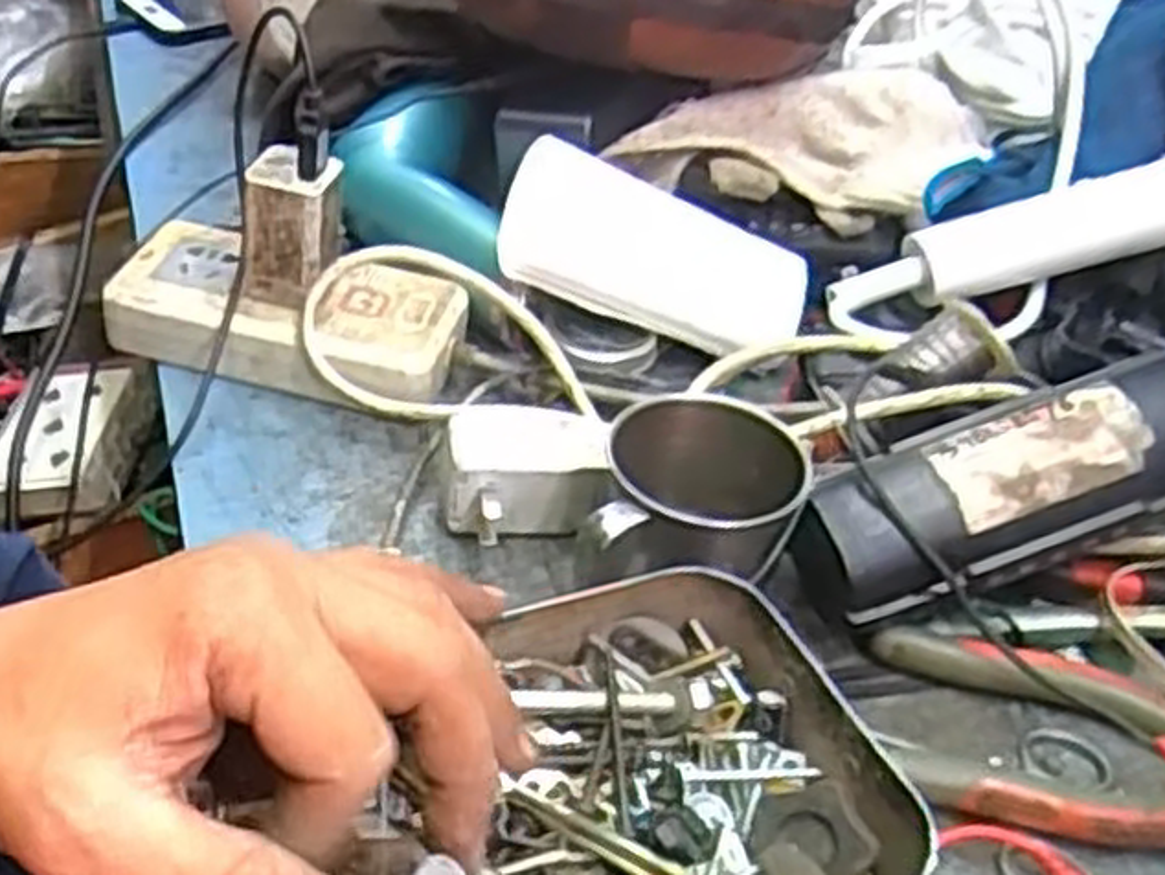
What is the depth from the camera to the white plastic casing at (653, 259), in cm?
57.3
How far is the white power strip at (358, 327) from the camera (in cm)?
57.4
